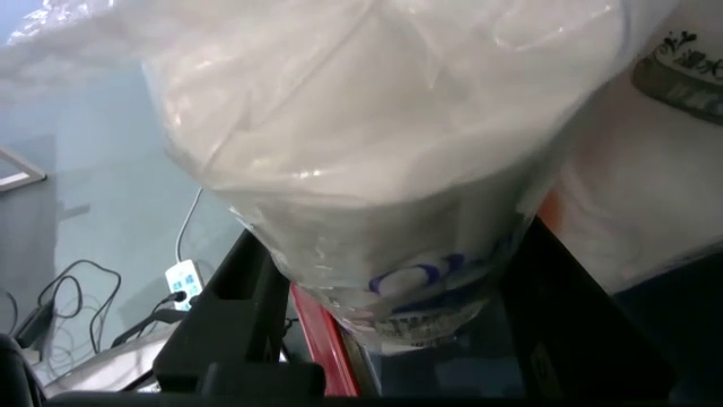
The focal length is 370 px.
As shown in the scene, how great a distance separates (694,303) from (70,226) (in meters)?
1.56

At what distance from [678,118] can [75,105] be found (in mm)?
1851

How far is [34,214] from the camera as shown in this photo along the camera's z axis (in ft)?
4.20

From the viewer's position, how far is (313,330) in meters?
0.21

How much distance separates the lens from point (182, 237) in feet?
3.88

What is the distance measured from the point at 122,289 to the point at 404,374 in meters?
1.22

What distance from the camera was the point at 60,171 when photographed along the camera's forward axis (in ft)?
4.38

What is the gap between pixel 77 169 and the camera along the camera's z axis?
1331mm

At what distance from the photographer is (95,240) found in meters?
1.21

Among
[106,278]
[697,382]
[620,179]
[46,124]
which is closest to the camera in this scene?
[620,179]

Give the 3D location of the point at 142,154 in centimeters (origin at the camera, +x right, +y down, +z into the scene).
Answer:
(-78.1, -17.4, 132.5)

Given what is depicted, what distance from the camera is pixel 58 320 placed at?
44.26 inches

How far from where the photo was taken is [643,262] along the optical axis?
0.14 metres

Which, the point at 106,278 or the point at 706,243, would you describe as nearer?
the point at 706,243

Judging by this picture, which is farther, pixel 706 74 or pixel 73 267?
pixel 73 267

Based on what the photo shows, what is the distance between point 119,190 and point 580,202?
1.46m

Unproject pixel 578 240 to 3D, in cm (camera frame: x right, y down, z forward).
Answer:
(8.9, 1.5, 15.0)

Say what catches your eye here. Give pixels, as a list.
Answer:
- soft wrapper (384,147)
